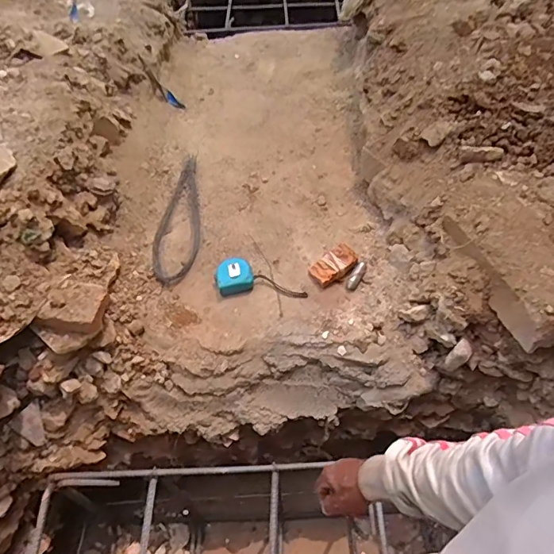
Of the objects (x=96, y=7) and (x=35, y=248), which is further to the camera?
(x=96, y=7)

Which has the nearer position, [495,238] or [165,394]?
[495,238]

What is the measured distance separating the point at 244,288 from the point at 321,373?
246 millimetres

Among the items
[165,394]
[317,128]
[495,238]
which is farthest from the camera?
[317,128]

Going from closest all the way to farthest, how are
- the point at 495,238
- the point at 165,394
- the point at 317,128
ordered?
the point at 495,238 < the point at 165,394 < the point at 317,128

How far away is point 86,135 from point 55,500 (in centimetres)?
92.1

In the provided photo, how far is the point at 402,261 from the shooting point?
101.6cm

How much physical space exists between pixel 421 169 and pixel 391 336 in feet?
1.25

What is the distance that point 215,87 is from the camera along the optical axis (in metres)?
1.55

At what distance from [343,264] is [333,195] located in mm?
254

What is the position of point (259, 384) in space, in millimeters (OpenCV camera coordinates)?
(-38, 227, 986)

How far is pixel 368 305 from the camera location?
39.66 inches

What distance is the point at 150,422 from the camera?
3.304ft

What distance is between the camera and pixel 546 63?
41.30 inches

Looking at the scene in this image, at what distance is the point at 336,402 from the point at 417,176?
530 millimetres

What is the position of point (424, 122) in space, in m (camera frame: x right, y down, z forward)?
(0.325, -0.341, 1.030)

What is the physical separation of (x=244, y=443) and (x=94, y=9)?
135.9cm

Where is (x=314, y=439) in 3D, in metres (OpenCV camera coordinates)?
(0.094, 0.404, 1.161)

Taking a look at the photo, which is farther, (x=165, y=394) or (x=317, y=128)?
(x=317, y=128)

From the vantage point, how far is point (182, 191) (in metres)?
1.23

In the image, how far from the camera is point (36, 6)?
1.40 metres

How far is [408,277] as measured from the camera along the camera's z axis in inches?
39.40

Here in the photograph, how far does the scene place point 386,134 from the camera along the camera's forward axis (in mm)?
1109
